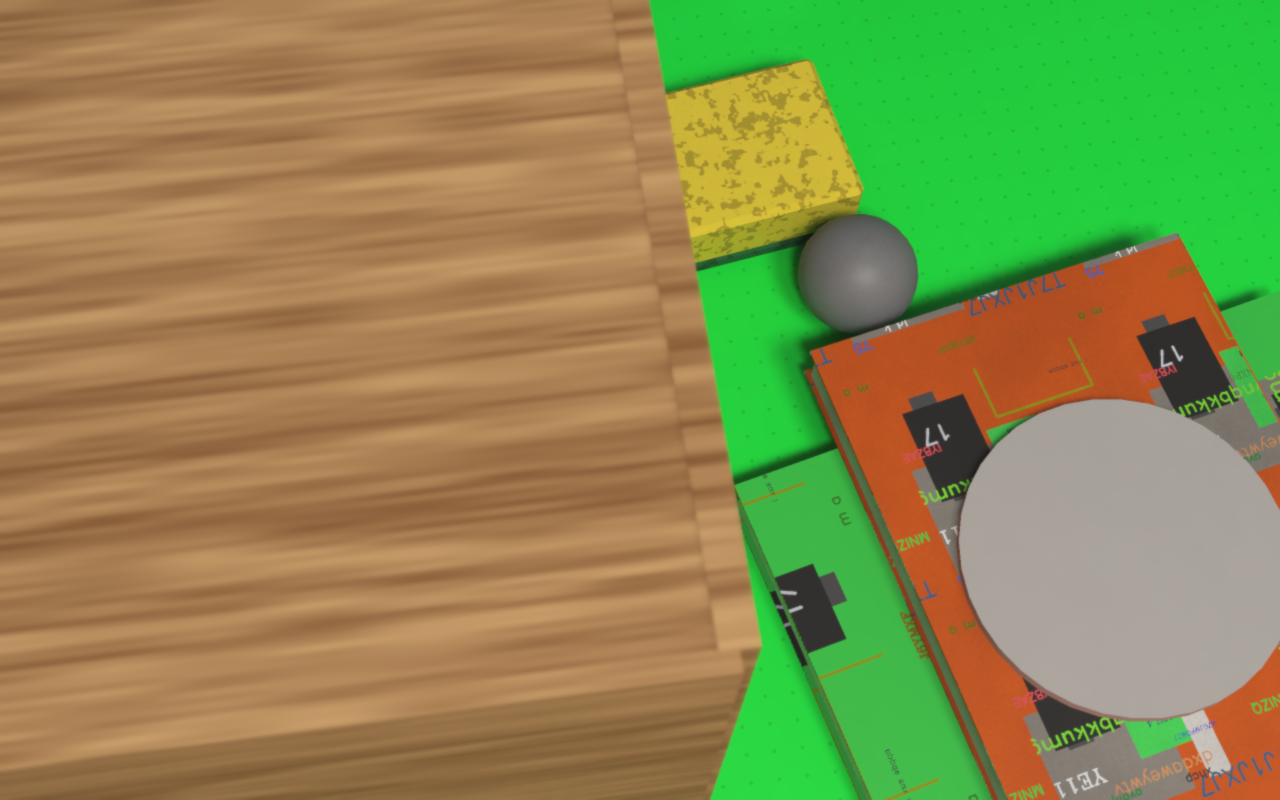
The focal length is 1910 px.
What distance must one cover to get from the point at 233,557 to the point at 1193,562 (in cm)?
37.2

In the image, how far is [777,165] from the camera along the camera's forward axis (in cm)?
64.1

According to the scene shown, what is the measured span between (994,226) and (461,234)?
1.268 feet

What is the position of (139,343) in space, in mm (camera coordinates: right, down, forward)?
(-80, -9, 305)

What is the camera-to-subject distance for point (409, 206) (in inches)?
12.47

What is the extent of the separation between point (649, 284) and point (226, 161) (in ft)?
0.24

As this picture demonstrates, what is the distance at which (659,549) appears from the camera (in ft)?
0.96

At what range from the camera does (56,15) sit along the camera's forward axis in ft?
1.08

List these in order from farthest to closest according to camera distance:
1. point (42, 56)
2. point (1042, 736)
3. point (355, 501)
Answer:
1. point (1042, 736)
2. point (42, 56)
3. point (355, 501)

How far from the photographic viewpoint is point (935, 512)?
59.0 centimetres

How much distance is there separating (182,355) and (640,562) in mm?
80

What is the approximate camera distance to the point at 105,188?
1.036 ft

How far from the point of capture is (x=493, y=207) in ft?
1.04

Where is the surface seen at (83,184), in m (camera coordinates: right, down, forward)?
(-0.092, -0.036, 0.316)

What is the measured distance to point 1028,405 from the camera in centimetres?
60.6

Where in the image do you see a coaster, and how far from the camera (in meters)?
(1123,560), 0.582 meters

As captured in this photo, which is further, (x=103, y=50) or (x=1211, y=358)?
(x=1211, y=358)

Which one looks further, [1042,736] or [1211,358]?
[1211,358]
